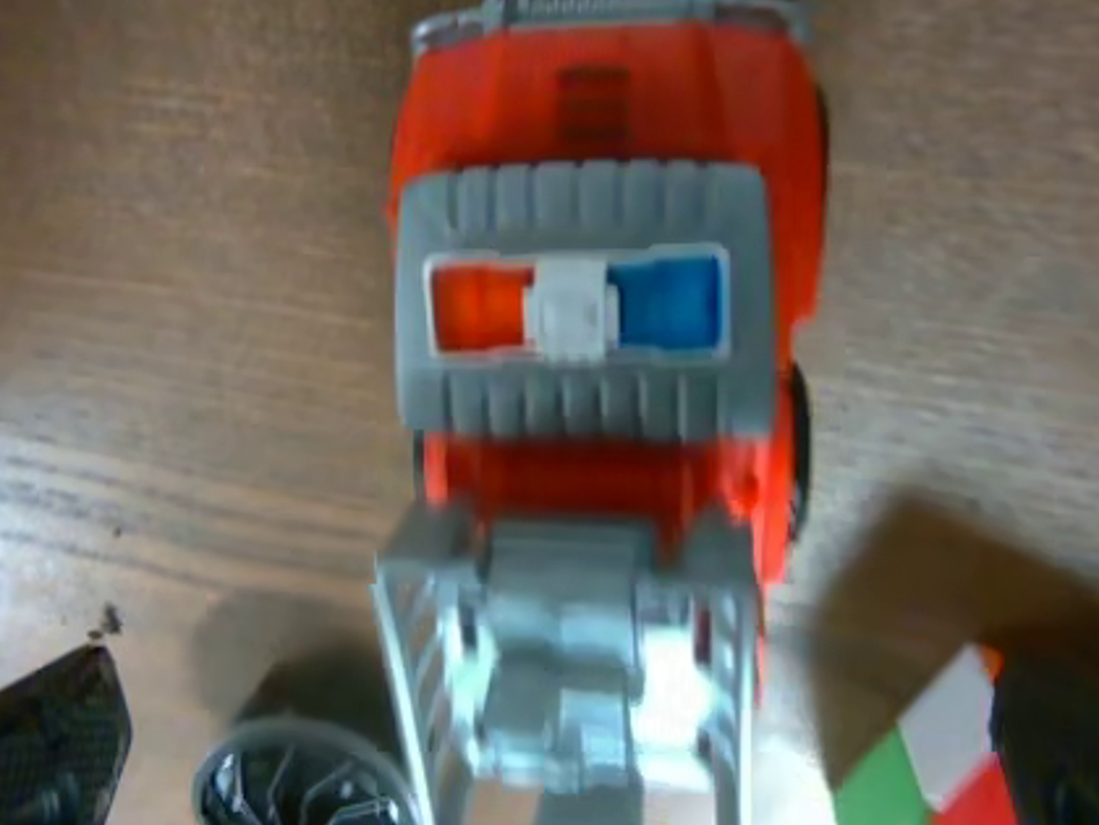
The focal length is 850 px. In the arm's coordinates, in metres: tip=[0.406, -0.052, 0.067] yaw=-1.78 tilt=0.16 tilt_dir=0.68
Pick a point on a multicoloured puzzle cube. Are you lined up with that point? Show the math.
Multicoloured puzzle cube: pixel (924, 805)
Spot straight below the gripper: (539, 669)
Offset right in the image ≈ 0.069 m
Offset up in the image ≈ -0.067 m
Image right, in the arm's axes = (cos(yaw), sin(yaw)) = (cos(-1.78), sin(-1.78)) = (-0.208, -0.978)
Image up, in the arm's axes = (-sin(yaw), cos(yaw)) = (0.978, -0.208)
Move = offset right × image right + offset up × image up = 0.069 × (-0.208, -0.978) + (-0.067) × (0.978, -0.208) = (-0.080, -0.054) m
Target = tip + move = (0.406, -0.052) + (-0.080, -0.054) = (0.326, -0.106) m
Distance to move = √((-0.080)² + (-0.054)²) = 0.097 m
Lined up (within 0.02 m)? 0.097 ≥ 0.02, so no
